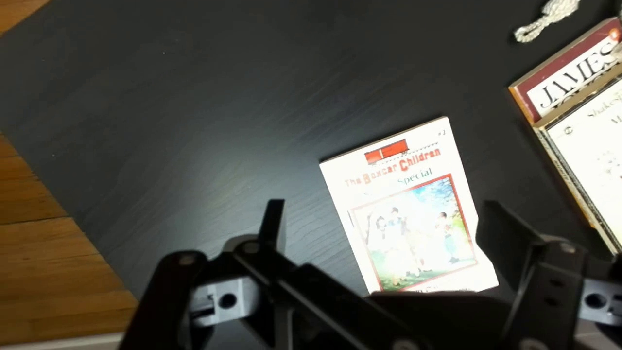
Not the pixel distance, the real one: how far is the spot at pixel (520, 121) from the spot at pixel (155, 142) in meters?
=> ~0.372 metres
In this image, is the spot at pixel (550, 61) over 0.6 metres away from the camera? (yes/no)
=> no
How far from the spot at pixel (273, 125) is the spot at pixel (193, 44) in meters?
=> ~0.108 metres
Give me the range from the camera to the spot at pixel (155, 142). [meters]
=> ~0.367 metres
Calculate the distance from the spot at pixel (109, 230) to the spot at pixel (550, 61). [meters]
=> ~0.482 metres
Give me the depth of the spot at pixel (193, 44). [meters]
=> ~0.345 metres
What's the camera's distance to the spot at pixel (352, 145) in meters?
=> ~0.368 metres
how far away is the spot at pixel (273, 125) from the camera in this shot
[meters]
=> ~0.362 metres
